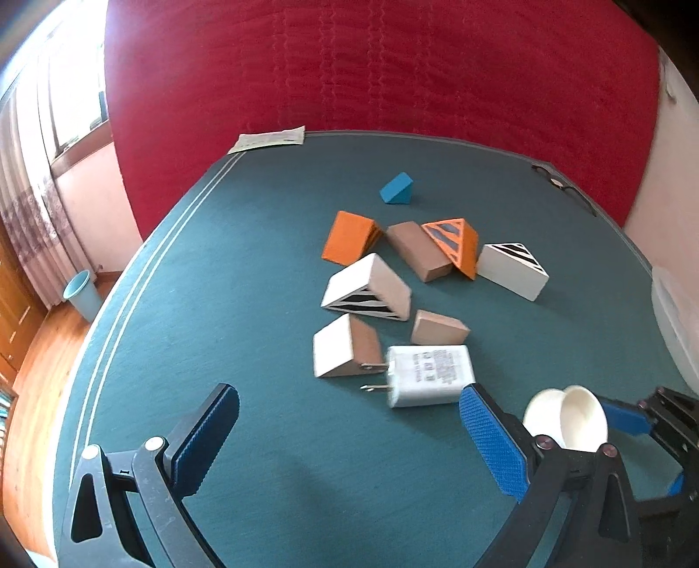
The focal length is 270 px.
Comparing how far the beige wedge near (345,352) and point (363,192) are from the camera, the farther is point (363,192).
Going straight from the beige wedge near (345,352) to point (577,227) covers 15.5 inches.
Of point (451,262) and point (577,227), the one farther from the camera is point (577,227).
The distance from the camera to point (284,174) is 12.9 inches.
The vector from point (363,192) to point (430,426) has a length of 10.0 inches.
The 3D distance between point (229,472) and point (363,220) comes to 7.5 inches.
